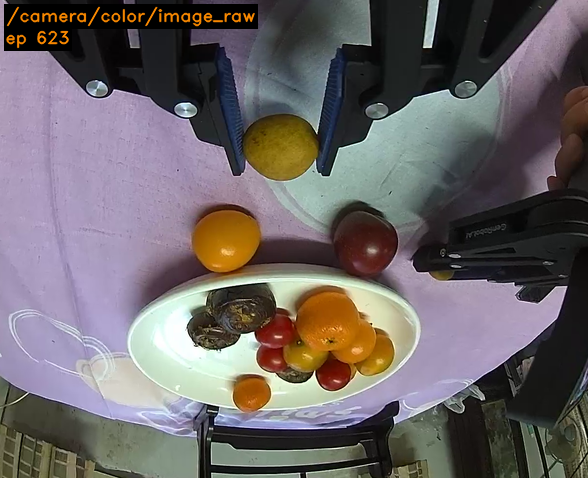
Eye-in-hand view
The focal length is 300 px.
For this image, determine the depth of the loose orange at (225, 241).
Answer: About 0.16 m
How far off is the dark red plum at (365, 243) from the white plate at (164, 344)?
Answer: About 0.21 m
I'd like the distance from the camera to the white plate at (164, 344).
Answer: About 0.25 m
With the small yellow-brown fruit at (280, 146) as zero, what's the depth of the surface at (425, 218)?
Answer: About 0.09 m
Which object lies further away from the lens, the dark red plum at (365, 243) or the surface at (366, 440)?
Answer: The surface at (366, 440)
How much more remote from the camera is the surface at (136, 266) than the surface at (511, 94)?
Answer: About 0.06 m
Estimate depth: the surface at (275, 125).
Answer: About 0.10 m
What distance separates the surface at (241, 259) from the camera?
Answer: About 0.16 m
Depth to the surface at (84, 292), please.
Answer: About 0.21 m
